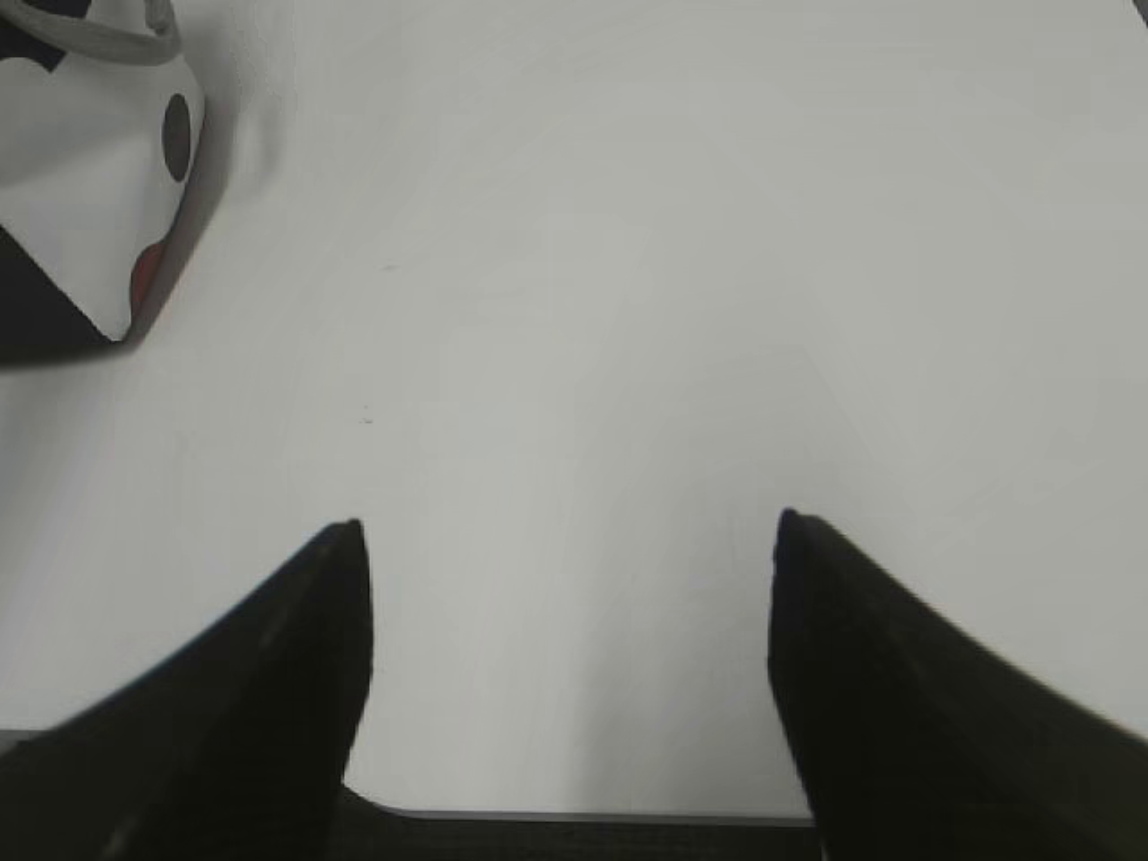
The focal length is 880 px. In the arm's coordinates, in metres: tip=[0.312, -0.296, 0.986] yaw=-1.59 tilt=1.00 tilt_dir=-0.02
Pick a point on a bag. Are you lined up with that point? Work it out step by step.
Bag: at (101, 97)
Where the gripper would land if lowered straight down: (566, 818)
Error right in the image ~ -0.216 m
Error up in the image ~ 0.309 m
Image right, in the arm's axes = (cos(yaw), sin(yaw)) = (cos(-1.59), sin(-1.59)) = (-0.019, -1.000)
Image up, in the arm's axes = (-sin(yaw), cos(yaw)) = (1.000, -0.019)
Move = error right * image right + error up * image up = -0.216 * (-0.019, -1.000) + 0.309 * (1.000, -0.019) = (0.313, 0.210) m
New position = tip + move = (0.312, -0.296) + (0.313, 0.210) = (0.625, -0.086) m
Distance to move = sqrt(0.313**2 + 0.210**2) = 0.377 m
Lined up (within 0.02 m)? 0.377 >= 0.02, so no
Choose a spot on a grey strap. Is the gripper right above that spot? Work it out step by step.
Grey strap: at (94, 40)
Where the gripper would land if lowered straight down: (566, 818)
Error right in the image ~ -0.206 m
Error up in the image ~ 0.309 m
Image right, in the arm's axes = (cos(yaw), sin(yaw)) = (cos(-1.59), sin(-1.59)) = (-0.019, -1.000)
Image up, in the arm's axes = (-sin(yaw), cos(yaw)) = (1.000, -0.019)
Move = error right * image right + error up * image up = -0.206 * (-0.019, -1.000) + 0.309 * (1.000, -0.019) = (0.313, 0.200) m
New position = tip + move = (0.312, -0.296) + (0.313, 0.200) = (0.625, -0.096) m
Distance to move = sqrt(0.313**2 + 0.200**2) = 0.371 m
Lined up (within 0.02 m)? 0.371 >= 0.02, so no
